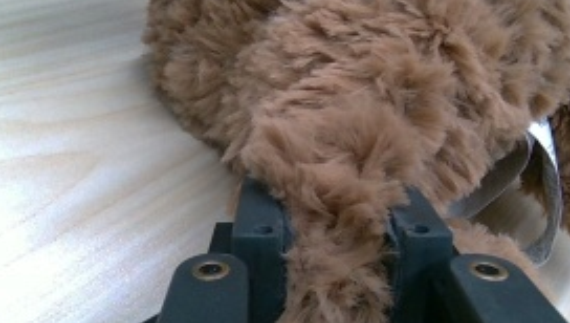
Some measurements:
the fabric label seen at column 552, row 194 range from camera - 14.3 cm
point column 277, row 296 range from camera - 7.6 cm
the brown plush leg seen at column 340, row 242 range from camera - 7.9 cm
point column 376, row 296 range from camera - 7.6 cm
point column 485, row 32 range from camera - 9.3 cm
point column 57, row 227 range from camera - 11.7 cm
